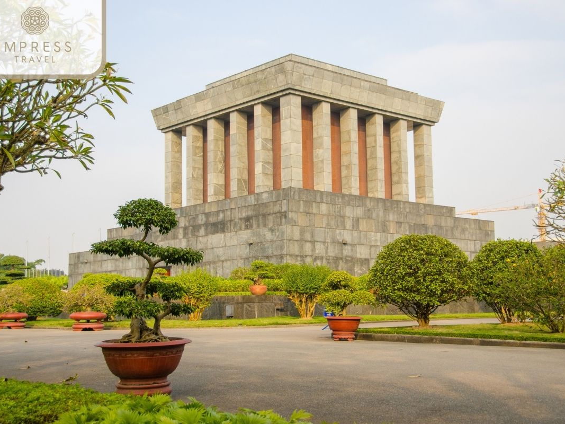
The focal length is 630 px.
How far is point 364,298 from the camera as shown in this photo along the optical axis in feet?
62.4

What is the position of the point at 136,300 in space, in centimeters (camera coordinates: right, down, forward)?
(-203, 122, 882)

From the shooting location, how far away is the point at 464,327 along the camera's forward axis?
19617 mm

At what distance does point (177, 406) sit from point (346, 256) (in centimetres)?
3289

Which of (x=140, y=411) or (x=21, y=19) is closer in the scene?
(x=140, y=411)

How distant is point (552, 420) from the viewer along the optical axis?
22.3 feet

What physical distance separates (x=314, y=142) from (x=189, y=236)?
35.8ft

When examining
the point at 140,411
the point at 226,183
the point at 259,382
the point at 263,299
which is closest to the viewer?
the point at 140,411

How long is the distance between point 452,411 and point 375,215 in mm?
32281

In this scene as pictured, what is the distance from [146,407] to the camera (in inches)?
174

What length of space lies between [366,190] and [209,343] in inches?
1288

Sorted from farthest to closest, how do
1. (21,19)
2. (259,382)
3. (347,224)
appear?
1. (347,224)
2. (259,382)
3. (21,19)

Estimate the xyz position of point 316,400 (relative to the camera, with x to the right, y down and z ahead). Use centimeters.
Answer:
(42, 235, 786)

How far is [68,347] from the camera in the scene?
15.8 metres

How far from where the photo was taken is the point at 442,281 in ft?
61.0

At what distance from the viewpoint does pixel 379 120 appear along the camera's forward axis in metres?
47.4

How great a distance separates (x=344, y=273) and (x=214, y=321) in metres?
5.76

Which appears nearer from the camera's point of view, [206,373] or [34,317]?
[206,373]

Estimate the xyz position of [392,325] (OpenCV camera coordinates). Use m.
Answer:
(4.03, 4.15, 23.14)

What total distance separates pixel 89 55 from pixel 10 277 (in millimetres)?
58674

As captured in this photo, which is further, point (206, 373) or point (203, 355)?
point (203, 355)

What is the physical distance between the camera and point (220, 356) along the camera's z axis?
1305 centimetres

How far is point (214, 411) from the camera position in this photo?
14.1ft
